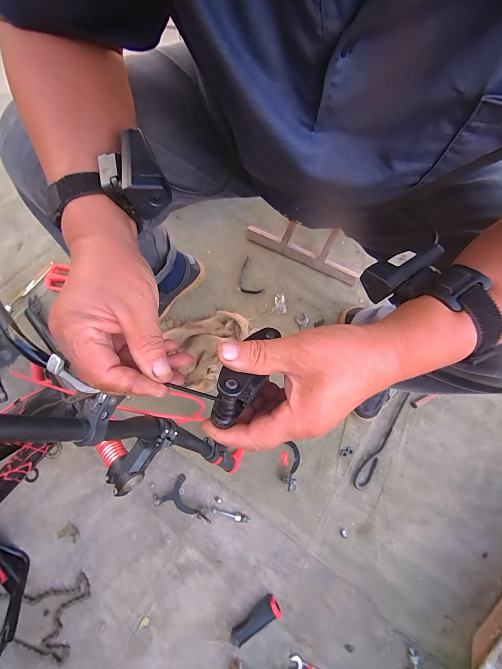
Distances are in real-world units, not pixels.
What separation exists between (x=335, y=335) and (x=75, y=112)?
267 millimetres

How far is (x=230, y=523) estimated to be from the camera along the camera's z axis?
2.044 ft

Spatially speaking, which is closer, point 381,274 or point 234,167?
point 381,274

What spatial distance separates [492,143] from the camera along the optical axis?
0.179 metres

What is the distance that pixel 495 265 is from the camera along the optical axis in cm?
22.1

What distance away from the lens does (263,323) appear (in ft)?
2.462

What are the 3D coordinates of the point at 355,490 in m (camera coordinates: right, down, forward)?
(0.230, 0.346, 0.650)

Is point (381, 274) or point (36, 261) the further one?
point (36, 261)

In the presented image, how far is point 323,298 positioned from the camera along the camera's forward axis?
2.539ft

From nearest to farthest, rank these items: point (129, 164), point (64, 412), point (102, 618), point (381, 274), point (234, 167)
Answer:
point (129, 164) < point (381, 274) < point (234, 167) < point (64, 412) < point (102, 618)

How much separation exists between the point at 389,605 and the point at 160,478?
20.85 inches

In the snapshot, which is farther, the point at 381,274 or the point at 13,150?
the point at 13,150

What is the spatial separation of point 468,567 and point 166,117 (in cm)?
95.5

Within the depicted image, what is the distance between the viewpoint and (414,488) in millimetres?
656

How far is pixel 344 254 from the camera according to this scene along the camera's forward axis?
2.662 feet

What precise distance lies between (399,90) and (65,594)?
893 mm

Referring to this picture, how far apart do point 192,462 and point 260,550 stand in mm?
225

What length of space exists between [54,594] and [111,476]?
39.8 centimetres

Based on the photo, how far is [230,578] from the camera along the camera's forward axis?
0.595m

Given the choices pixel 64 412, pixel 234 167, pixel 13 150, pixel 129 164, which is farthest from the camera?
pixel 64 412

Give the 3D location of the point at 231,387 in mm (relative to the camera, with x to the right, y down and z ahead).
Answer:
(-13, 37, 205)

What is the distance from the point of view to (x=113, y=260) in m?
0.213

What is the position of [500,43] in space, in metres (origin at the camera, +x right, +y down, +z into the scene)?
(0.117, -0.136, 0.137)
